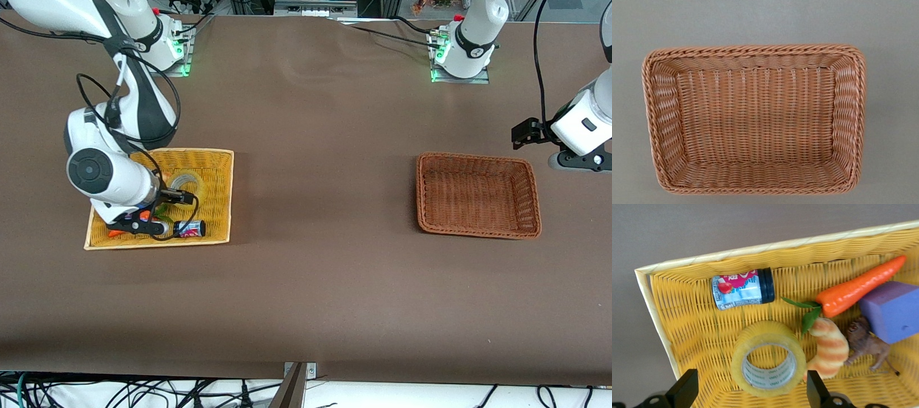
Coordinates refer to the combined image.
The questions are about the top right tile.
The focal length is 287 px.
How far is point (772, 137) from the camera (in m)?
0.52
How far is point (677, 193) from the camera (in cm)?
49.1
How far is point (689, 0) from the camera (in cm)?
47.3
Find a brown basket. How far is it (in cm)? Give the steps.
Location: (753, 50)
Edges: (647, 119), (864, 119)
Size in the image = 864 - 647 = 217 px
Actual size ≈ 34.5 cm
Depth = focal length * actual size / size in the image = 287 * 34.5 / 217 = 45.6 cm
